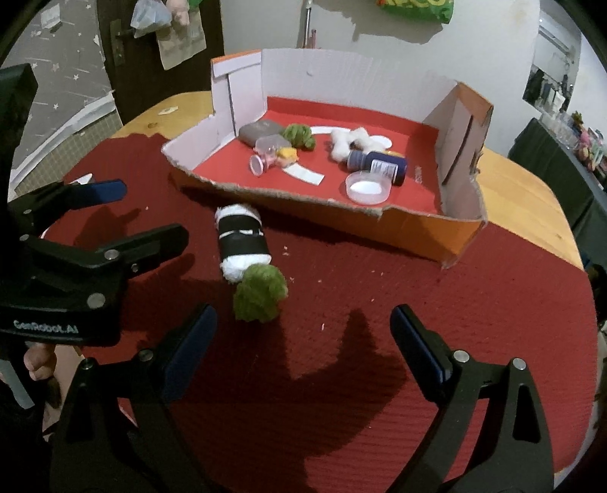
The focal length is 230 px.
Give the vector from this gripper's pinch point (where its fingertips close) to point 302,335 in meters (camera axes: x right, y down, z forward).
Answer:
(-0.001, 0.020, 0.008)

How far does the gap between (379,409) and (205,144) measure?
296 mm

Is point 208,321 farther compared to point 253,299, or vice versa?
point 253,299

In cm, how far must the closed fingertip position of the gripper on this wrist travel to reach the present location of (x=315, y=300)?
2.4

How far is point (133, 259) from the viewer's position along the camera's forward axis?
83mm

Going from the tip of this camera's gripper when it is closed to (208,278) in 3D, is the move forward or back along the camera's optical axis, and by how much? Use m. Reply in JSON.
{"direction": "forward", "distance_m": 0.031}

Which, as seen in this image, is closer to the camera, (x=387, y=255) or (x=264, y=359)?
(x=264, y=359)

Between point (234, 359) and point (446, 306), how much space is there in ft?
0.496

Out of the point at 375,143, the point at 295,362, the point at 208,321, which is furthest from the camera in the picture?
the point at 375,143

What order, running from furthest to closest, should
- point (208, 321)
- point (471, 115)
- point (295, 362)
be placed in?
point (471, 115) > point (295, 362) > point (208, 321)

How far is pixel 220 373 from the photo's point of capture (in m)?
0.121

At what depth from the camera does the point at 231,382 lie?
0.389 ft

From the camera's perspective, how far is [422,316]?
0.142 meters

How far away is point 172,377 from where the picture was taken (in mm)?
62

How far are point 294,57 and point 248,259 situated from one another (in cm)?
28.5

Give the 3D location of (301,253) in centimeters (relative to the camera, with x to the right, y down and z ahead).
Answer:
(-0.1, 0.7, 17.4)

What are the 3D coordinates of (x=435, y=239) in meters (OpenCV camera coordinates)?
(0.089, -0.003, 0.139)

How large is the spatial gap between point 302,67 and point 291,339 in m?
0.325

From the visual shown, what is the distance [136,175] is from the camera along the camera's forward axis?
0.243 m

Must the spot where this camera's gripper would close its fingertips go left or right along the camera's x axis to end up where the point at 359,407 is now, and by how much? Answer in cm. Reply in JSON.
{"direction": "right", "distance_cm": 3.2}

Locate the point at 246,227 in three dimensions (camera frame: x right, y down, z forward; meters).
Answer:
(-0.040, -0.011, 0.163)

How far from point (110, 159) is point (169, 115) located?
161 millimetres

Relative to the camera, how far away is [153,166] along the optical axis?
251 mm

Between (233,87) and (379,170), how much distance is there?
0.680 feet

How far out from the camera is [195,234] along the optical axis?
0.184 metres

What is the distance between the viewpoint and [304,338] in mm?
136

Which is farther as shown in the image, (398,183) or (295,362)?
(398,183)
